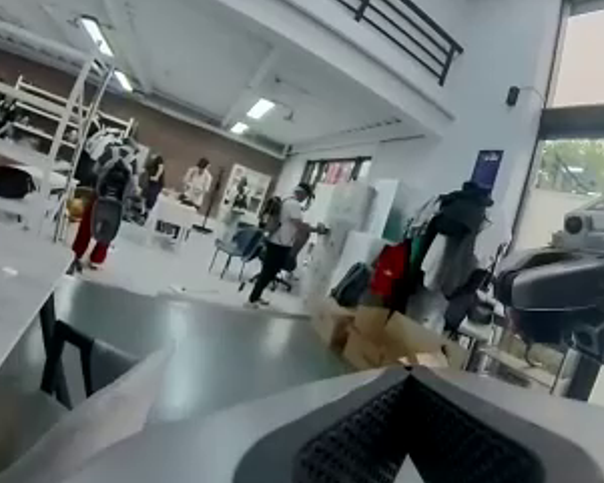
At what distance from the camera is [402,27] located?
2.798 m

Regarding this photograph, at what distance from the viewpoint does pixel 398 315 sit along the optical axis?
8.080ft

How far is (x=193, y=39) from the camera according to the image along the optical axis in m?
3.466

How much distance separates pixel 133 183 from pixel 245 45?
195.8 cm

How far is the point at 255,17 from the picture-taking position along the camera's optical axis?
86.49 inches

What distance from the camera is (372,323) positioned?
2475mm

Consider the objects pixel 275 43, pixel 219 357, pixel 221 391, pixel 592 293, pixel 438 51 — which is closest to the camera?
pixel 592 293

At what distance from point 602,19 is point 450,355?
371.4 cm

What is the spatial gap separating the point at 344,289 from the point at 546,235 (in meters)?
1.965

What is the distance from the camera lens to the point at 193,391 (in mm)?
1624

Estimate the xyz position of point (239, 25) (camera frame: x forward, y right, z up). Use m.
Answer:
(2.438, -0.670, 1.903)

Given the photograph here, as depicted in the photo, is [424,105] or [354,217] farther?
[354,217]

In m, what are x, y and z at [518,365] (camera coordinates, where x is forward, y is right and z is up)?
(1.910, 1.642, -1.056)

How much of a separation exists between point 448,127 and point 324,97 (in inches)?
71.85

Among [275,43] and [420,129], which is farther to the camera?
[420,129]

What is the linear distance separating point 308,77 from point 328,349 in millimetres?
3122

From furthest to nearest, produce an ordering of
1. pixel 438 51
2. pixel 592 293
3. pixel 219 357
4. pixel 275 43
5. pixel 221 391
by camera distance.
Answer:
pixel 438 51 > pixel 275 43 > pixel 219 357 > pixel 221 391 > pixel 592 293

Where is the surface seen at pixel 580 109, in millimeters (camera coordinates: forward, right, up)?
(1730, 2351, 1174)

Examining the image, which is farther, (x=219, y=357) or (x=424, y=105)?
(x=424, y=105)

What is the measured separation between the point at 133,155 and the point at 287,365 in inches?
105.88

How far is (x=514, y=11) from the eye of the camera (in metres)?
2.328

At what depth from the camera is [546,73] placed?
2.073 m

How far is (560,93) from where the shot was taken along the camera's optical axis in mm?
2032
